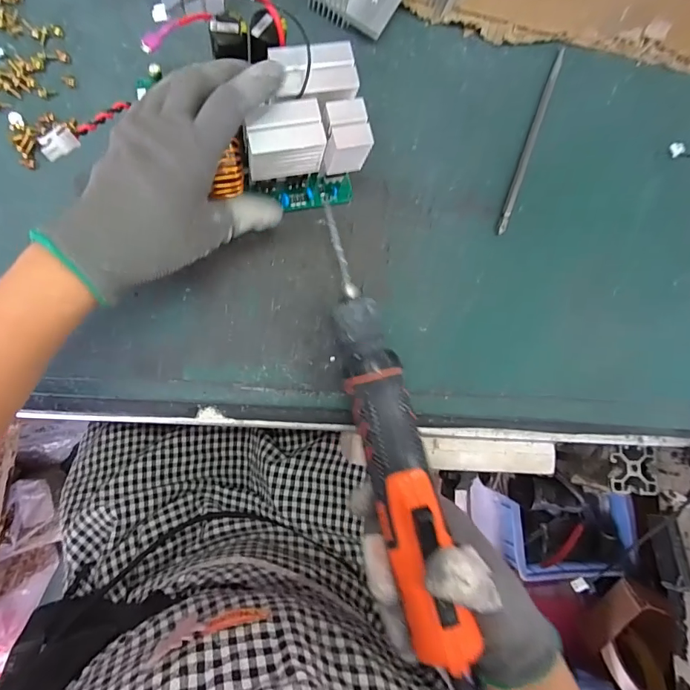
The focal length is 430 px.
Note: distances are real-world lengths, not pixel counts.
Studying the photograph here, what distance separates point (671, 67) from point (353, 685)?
54.7 centimetres

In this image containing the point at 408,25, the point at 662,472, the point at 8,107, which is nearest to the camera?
the point at 8,107

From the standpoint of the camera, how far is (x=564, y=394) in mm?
342

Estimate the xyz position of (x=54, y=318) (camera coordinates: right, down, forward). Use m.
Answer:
(-0.141, -0.013, 0.193)

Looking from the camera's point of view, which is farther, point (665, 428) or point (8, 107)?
point (665, 428)

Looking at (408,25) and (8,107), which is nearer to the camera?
(8,107)

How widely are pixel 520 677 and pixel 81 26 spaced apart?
0.561m

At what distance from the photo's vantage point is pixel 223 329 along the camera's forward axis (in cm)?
30.4

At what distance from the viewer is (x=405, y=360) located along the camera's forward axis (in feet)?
1.079

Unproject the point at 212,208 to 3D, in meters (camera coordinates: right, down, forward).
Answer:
(-0.080, -0.082, 0.244)

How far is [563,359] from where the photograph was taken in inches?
13.45

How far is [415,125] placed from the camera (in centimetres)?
34.7

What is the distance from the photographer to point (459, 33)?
1.201 feet

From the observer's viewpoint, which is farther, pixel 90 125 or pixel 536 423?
pixel 536 423

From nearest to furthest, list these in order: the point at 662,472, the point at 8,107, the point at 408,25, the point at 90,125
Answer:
the point at 90,125, the point at 8,107, the point at 408,25, the point at 662,472

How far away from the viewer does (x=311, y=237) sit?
0.323 metres

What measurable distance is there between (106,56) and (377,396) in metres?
0.332

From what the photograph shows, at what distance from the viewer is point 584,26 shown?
38.0 cm

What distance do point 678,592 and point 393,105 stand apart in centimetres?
45.4

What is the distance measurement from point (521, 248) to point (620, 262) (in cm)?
8.5

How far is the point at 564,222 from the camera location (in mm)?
360

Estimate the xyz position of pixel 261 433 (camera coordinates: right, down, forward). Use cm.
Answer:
(-9.9, 10.1, 49.7)

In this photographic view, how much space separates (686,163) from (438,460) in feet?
1.067
